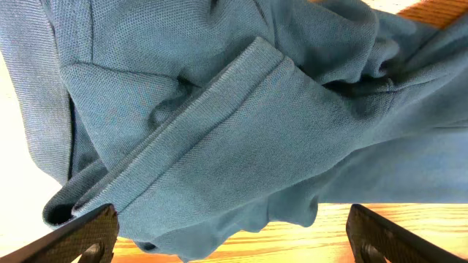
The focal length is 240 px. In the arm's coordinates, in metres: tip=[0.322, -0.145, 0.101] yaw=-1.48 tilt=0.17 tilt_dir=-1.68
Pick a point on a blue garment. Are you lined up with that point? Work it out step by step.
Blue garment: at (262, 107)
Where the gripper would land: (215, 133)
Error right in the picture ≈ 0.033 m
Error up in the picture ≈ 0.015 m
Picture right, in the arm's axes = (cos(yaw), sin(yaw)) = (cos(-1.48), sin(-1.48)) = (0.091, -0.996)
Picture up, in the arm's axes = (-sin(yaw), cos(yaw)) = (0.996, 0.091)
Move = error right * picture right + error up * picture up = 0.033 * (0.091, -0.996) + 0.015 * (0.996, 0.091) = (0.018, -0.032) m
Target = tip + move = (0.322, -0.145) + (0.018, -0.032) = (0.340, -0.177) m
Distance to move = sqrt(0.018^2 + (-0.032)^2) = 0.037 m
Lined up (within 0.02 m)? 0.037 >= 0.02, so no
